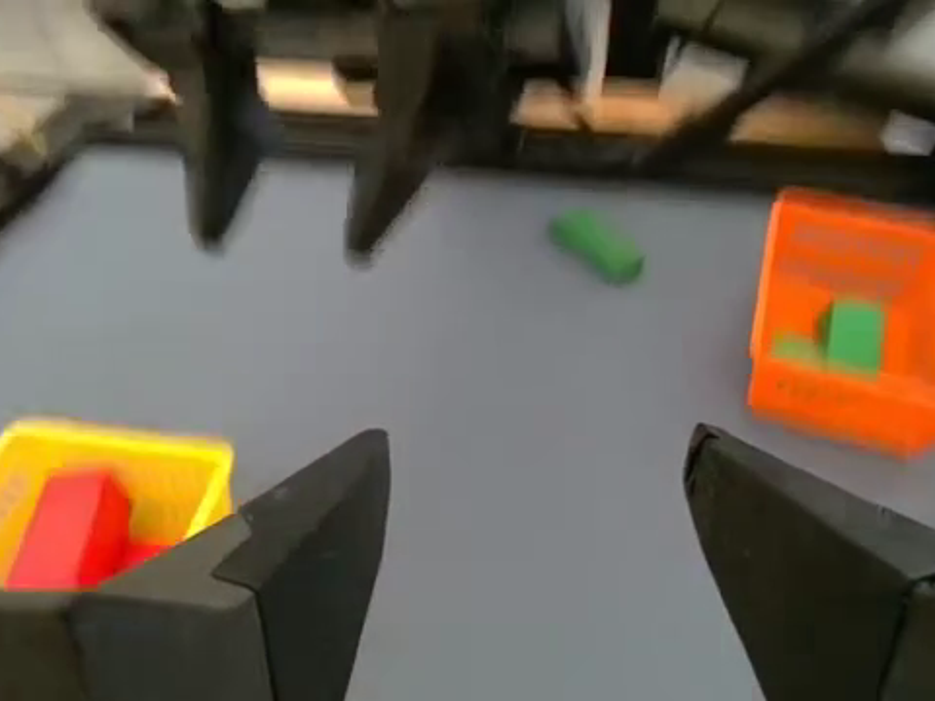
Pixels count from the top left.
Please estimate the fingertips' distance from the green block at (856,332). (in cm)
Around 34.8 cm, I'd say.
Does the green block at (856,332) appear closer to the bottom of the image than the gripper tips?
No.
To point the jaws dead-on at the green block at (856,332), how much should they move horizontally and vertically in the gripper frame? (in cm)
It's 21.8 cm right and 6.0 cm down in the gripper's frame.
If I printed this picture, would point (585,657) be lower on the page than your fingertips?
Yes.
